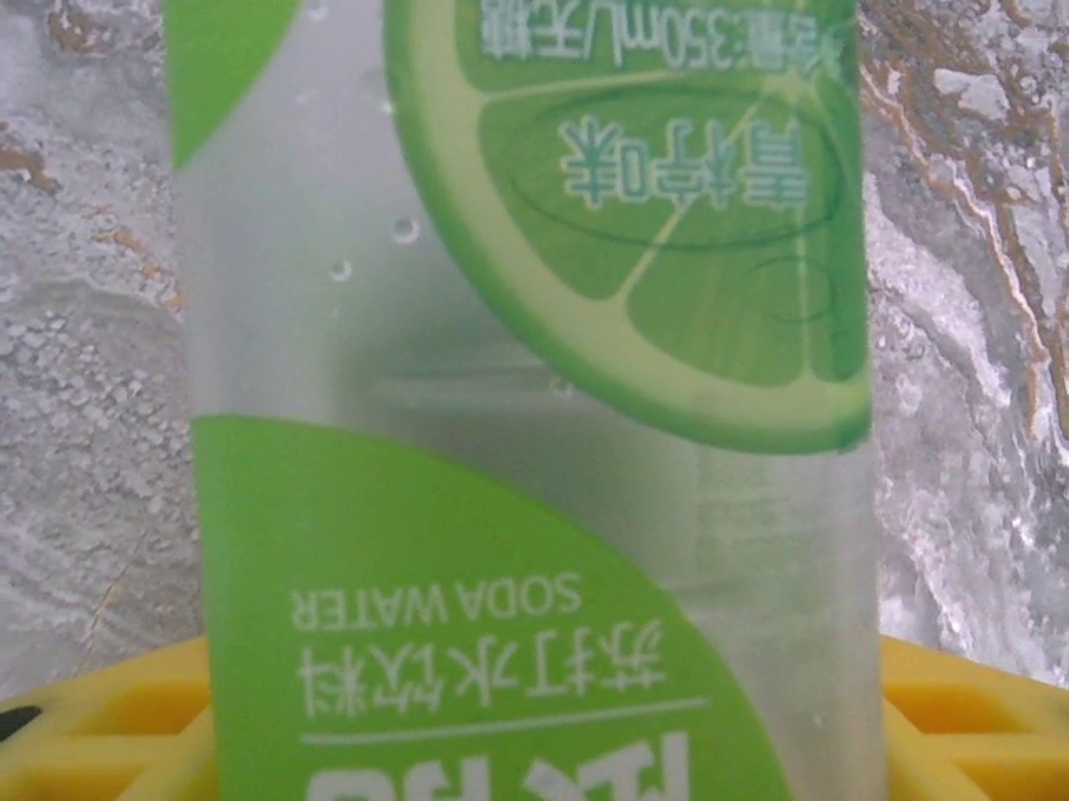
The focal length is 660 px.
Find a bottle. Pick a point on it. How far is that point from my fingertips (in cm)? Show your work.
Where the fingertips would meet: at (551, 647), depth ~ 9.3 cm
Bottle: at (525, 254), depth ~ 4.3 cm
Forward = object depth - fingertip depth = 4.3 - 9.3 = -5.0 cm
Right of the fingertips ~ -0.2 cm
Down from the fingertips ~ -4.5 cm
Total distance = sqrt(forward**2 + right**2 + down**2) = sqrt((-5.0)**2 + (-0.2)**2 + (-4.5)**2) = 6.7 cm
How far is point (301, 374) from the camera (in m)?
0.04
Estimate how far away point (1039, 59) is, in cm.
12.3
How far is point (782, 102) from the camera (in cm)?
4.5
